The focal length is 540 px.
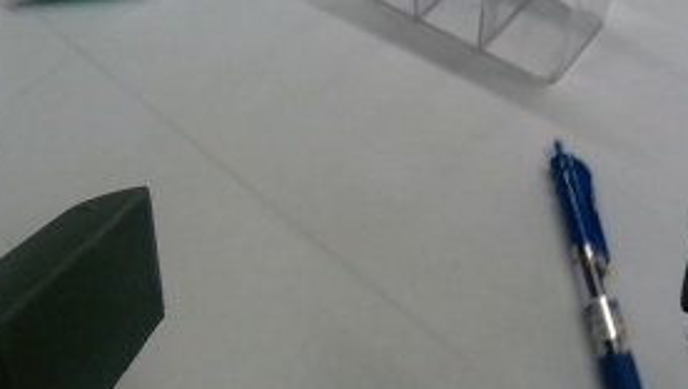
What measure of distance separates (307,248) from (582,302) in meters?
0.114

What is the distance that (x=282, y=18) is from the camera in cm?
31.6

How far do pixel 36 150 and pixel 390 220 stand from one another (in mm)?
191

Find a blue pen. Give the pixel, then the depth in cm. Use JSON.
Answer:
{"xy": [597, 300], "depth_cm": 20.2}

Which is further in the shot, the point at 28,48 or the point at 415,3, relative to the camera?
the point at 28,48

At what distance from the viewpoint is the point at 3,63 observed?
0.327 metres

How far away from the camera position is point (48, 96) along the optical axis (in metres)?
0.308

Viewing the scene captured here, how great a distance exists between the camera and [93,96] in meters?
0.304

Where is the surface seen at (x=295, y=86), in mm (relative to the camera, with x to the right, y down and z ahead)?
(-25, -58, 287)

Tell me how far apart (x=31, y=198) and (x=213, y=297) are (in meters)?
0.114

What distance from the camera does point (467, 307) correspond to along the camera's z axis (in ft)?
0.703

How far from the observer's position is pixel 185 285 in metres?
0.237

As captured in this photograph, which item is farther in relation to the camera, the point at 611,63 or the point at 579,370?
the point at 611,63

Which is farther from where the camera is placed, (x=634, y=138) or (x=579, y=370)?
(x=634, y=138)

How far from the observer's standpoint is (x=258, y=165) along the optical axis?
26.4cm

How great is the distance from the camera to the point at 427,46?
29.0cm

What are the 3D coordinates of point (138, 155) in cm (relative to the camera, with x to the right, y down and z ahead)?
(-10.3, -2.0, 27.7)

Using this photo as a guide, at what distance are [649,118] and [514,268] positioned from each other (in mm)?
103
